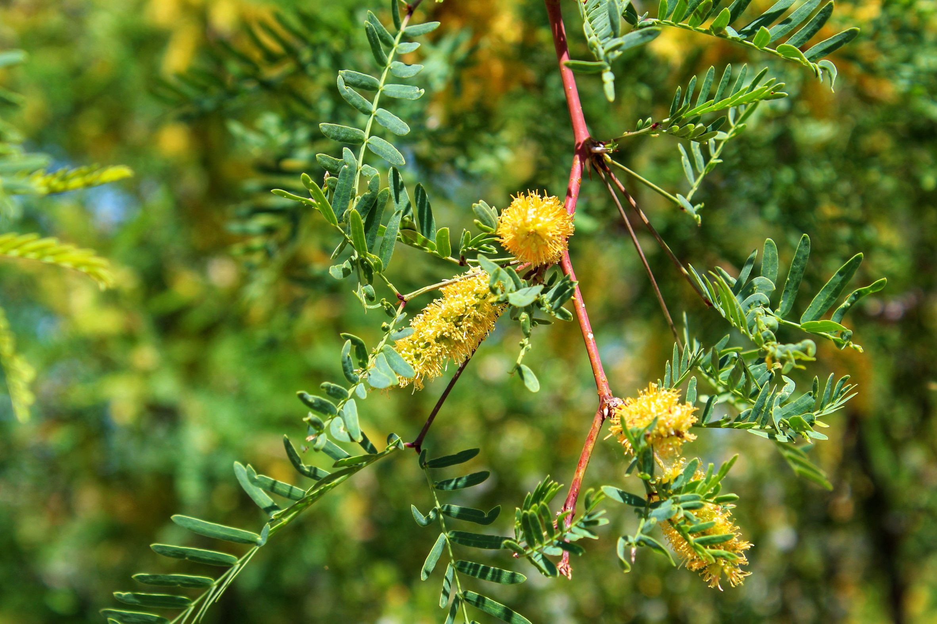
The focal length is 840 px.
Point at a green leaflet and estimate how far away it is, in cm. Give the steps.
Pixel: (215, 531)
Endpoints: (171, 518), (259, 539)
Span in the image = sqrt((259 - 171)**2 + (539 - 518)**2) = 90 px
Physical span ~ 1.8 cm
Depth = focal length * physical span / span in the image = 840 * 1.8 / 90 = 16.8 cm
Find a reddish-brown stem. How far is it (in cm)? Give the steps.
Pixel: (437, 407)
Endpoints: (413, 447), (472, 352)
Span in the image = sqrt((472 - 413)**2 + (447 - 352)**2) = 112 px
Physical span ~ 2.3 cm
Depth = focal length * physical span / span in the image = 840 * 2.3 / 112 = 17.2 cm
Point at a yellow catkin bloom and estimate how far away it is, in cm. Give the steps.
Pixel: (449, 329)
Endpoints: (400, 384), (488, 278)
Span in the image = sqrt((488 - 400)**2 + (384 - 278)**2) = 138 px
Physical span ~ 2.8 cm
Depth = focal length * physical span / span in the image = 840 * 2.8 / 138 = 17.0 cm
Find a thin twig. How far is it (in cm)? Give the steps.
Pixel: (642, 258)
Endpoints: (597, 166), (681, 350)
Span in the image = sqrt((681 - 597)**2 + (350 - 166)**2) = 202 px
Physical span ~ 4.4 cm
Depth = focal length * physical span / span in the image = 840 * 4.4 / 202 = 18.3 cm
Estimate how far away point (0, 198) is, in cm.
17.5
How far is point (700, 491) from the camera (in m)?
0.155
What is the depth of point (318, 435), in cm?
16.2
